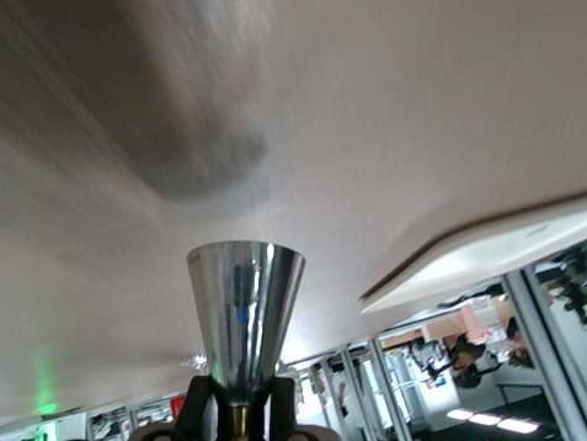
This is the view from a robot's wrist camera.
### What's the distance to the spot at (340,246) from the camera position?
The depth of the spot at (340,246) is 30.1cm.

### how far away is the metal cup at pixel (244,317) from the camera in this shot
Measured from the camera, the metal cup at pixel (244,317) is 14.1cm away.

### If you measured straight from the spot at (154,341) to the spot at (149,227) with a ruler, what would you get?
As the crow flies, the spot at (154,341) to the spot at (149,227) is 30.4cm.

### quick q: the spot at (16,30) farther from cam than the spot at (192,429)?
no

